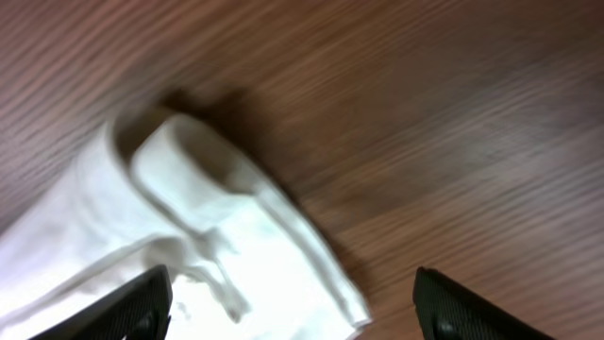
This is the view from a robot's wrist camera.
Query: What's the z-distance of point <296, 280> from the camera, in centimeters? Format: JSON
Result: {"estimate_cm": 14.7}
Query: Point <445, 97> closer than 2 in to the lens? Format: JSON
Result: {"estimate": false}
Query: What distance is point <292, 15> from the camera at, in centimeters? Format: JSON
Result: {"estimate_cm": 11.5}
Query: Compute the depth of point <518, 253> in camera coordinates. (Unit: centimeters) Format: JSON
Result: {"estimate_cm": 14.7}
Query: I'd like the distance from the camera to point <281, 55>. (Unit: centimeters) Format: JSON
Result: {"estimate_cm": 12.0}
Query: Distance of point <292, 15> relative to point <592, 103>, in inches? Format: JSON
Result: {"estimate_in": 5.0}
